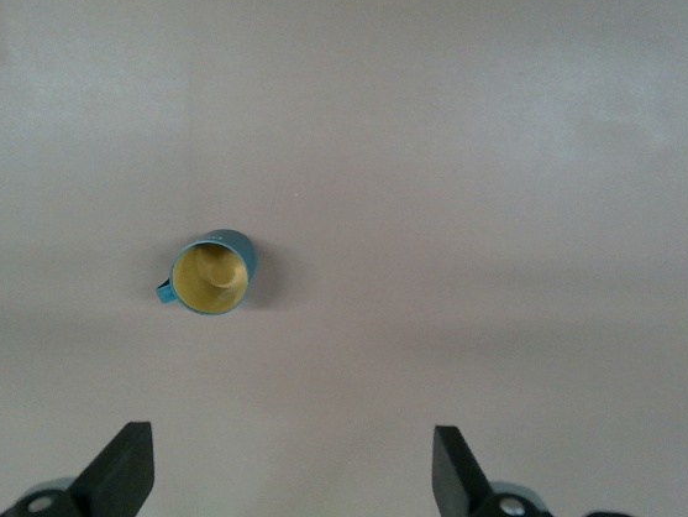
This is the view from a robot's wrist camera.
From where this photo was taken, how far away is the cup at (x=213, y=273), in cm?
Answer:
I'd say 59.1 cm.
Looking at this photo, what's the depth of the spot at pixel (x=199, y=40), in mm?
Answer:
About 531 mm.
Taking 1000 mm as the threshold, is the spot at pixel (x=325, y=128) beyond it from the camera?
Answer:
No.
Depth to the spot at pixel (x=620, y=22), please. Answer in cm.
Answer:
I'd estimate 55.7 cm.
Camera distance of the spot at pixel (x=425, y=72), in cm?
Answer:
Somewhere near 55.5 cm.
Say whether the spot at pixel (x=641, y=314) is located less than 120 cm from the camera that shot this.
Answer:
Yes.
